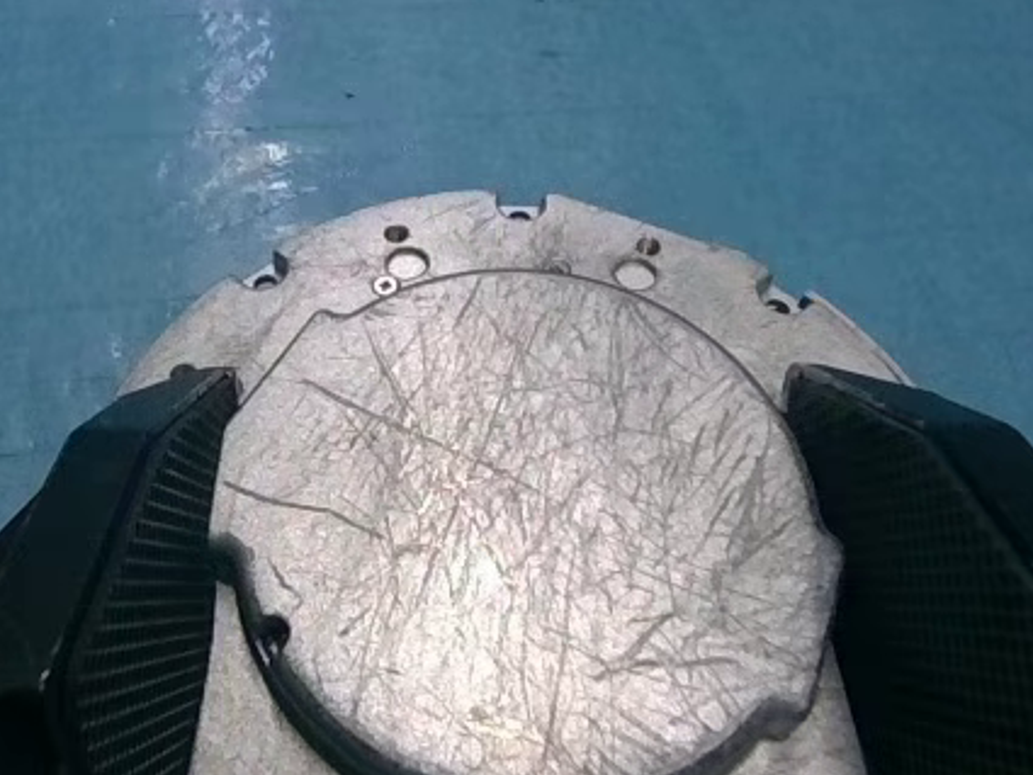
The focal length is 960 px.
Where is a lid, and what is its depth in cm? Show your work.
Pixel: (518, 538)
Edge pixels: (292, 629), (782, 428)
Size in the image = √((782 - 292)² + (629 - 428)²) = 530 px
True size ≈ 5.1 cm
Depth = focal length · true size / size in the image = 960 · 5.1 / 530 = 9.2 cm
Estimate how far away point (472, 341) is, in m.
0.101
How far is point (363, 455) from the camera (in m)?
0.093
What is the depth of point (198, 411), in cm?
9.0
